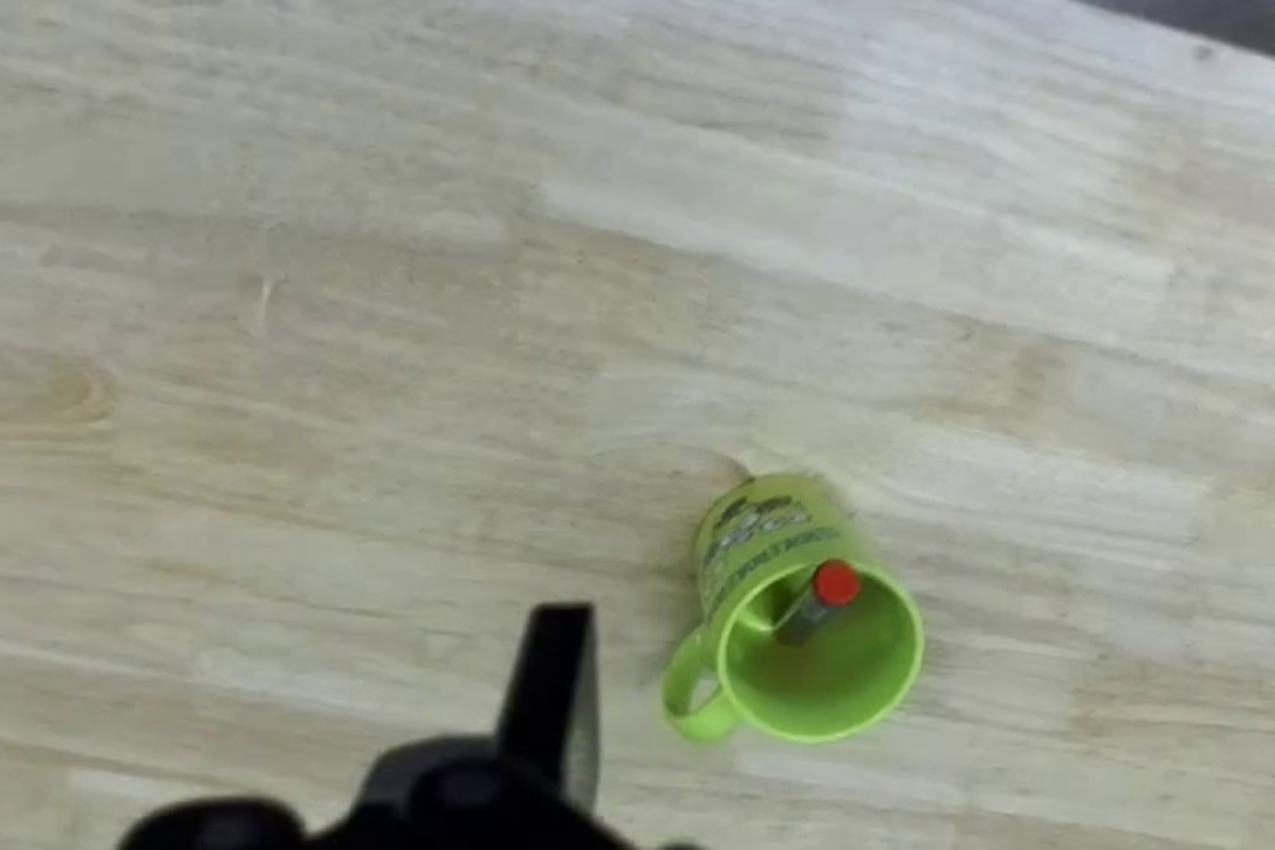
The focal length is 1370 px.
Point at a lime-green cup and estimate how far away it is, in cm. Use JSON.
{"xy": [843, 671], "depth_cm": 59.4}
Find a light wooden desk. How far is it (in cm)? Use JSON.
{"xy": [261, 435], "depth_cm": 58.9}
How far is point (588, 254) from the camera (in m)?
0.576
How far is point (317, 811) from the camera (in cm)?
66.6
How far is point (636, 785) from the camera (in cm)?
68.3
